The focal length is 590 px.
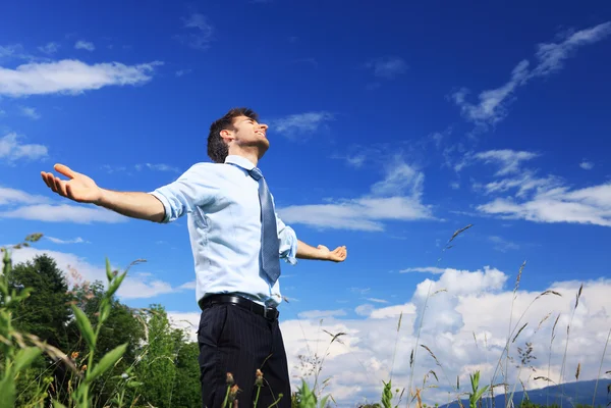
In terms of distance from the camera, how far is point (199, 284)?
3.88 m

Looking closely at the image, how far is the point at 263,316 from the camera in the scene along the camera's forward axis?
3.82 metres

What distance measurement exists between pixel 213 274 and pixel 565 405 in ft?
9.86

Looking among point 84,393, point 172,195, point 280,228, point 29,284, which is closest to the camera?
point 84,393

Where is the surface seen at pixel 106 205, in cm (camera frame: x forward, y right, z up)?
(282, -94, -1)

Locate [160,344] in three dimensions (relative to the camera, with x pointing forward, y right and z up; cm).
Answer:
(2825, -690, -666)

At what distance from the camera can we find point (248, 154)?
4711mm

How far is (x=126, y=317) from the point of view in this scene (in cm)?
2866

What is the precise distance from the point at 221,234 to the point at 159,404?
26.9 meters

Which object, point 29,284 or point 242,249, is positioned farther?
point 29,284

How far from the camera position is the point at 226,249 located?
3.90 meters

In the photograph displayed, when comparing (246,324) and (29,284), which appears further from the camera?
(29,284)

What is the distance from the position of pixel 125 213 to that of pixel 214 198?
39.3 inches

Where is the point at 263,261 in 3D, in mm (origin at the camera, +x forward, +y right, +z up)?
(3992, -284, -387)

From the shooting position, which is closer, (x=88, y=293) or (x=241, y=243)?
(x=88, y=293)

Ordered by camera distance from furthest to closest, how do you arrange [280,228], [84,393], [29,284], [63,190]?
[29,284] → [280,228] → [63,190] → [84,393]

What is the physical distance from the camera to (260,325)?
148 inches

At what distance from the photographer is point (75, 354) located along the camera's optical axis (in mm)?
3766

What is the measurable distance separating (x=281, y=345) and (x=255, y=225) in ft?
2.73

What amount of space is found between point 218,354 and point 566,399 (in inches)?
111

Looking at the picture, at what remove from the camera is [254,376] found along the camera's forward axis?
367 centimetres

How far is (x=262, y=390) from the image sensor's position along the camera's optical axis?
3.96 metres

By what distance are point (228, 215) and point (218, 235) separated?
0.52 ft
